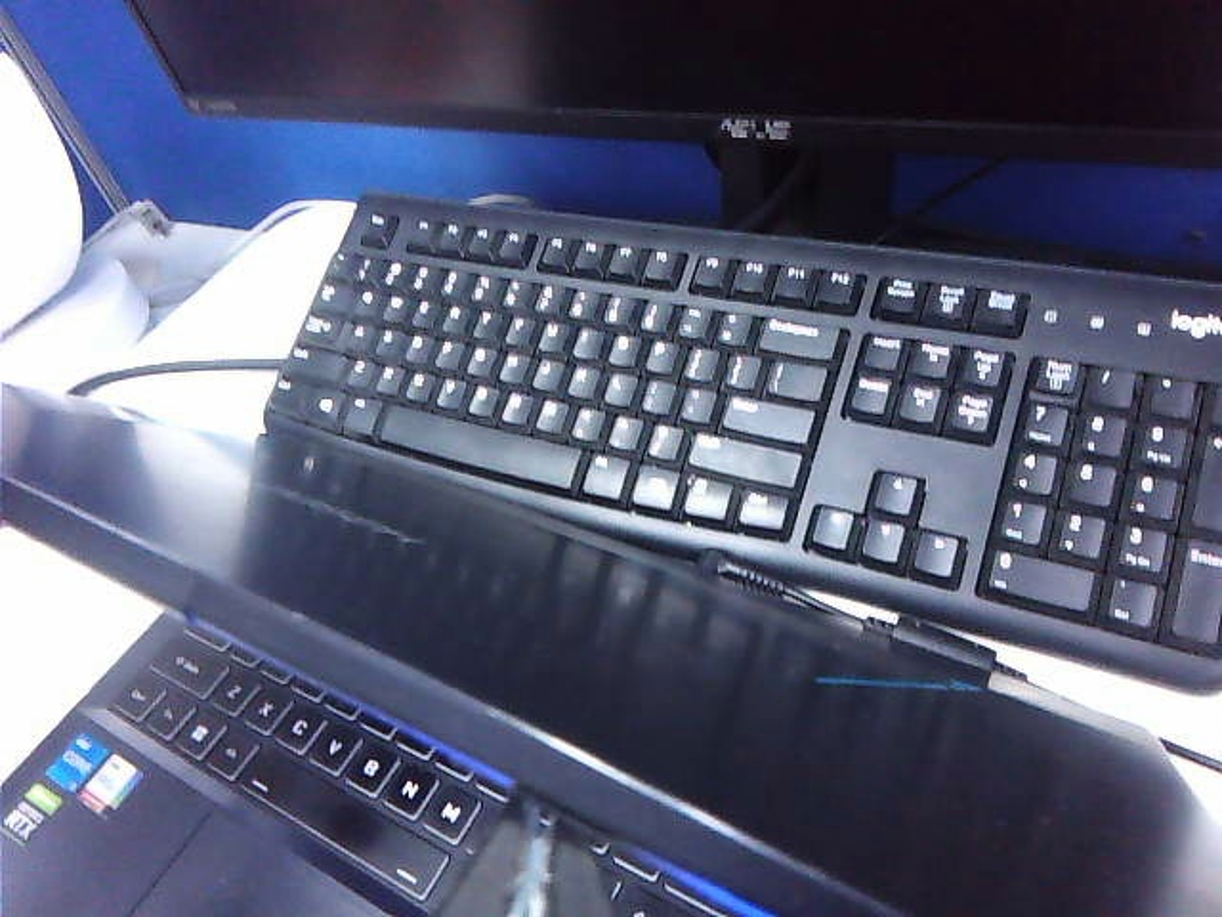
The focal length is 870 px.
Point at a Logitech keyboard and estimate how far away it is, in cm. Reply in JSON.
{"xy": [974, 444], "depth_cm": 33.1}
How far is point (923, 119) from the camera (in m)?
0.293
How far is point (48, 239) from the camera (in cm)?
55.7
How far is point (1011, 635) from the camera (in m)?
0.308
